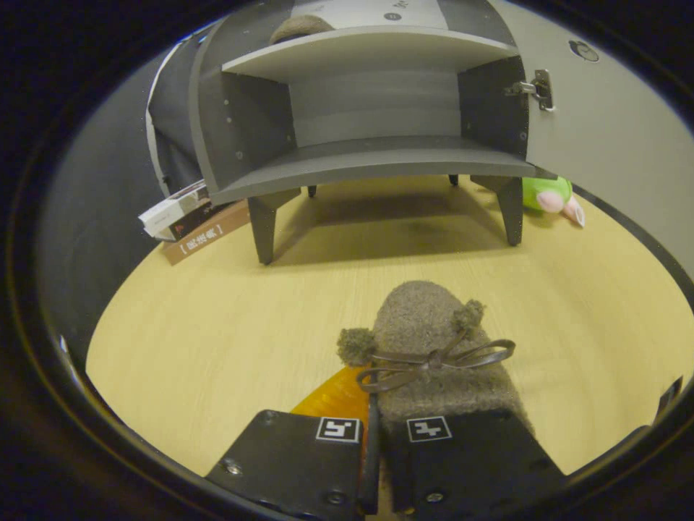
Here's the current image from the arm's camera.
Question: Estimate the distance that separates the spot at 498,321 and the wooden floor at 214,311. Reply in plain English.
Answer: Somewhere around 323 millimeters.

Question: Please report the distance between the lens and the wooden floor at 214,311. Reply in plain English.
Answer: I'd estimate 257 millimeters.

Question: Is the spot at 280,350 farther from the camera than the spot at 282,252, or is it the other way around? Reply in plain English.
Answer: The spot at 282,252, it's more distant.

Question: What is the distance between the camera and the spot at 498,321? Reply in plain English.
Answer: 177 millimeters.

